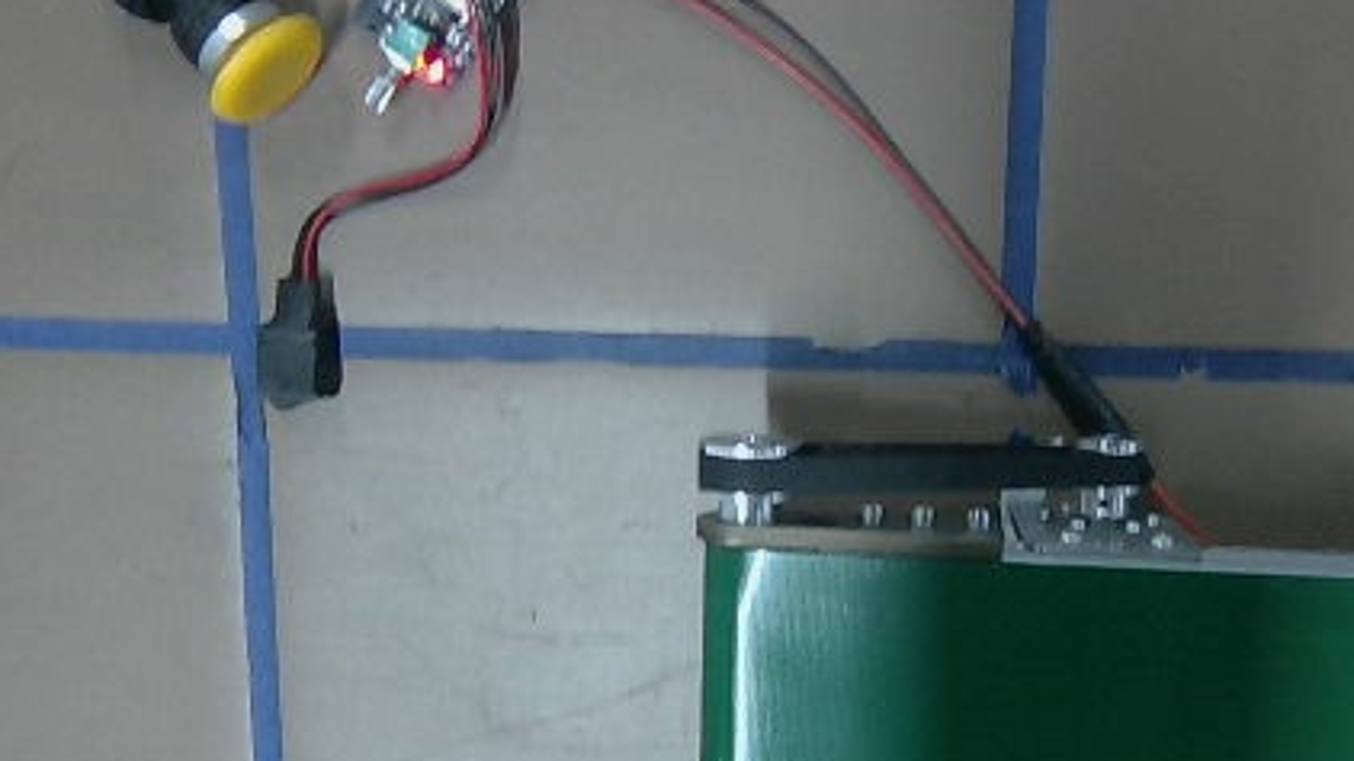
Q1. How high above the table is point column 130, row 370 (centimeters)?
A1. 0.0cm.

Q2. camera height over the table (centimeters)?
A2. 45.6cm.

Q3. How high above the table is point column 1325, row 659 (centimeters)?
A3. 7.4cm.

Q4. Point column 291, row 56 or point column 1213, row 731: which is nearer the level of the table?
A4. Point column 291, row 56.

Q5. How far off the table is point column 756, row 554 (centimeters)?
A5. 7.5cm.

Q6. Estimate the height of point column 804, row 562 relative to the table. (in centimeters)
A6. 7.5cm.

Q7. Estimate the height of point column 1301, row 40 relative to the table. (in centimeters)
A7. 0.0cm.

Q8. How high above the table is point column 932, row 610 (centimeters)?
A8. 7.5cm.

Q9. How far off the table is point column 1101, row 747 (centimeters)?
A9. 7.5cm.

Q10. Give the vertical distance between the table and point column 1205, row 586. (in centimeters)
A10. 7.5cm.

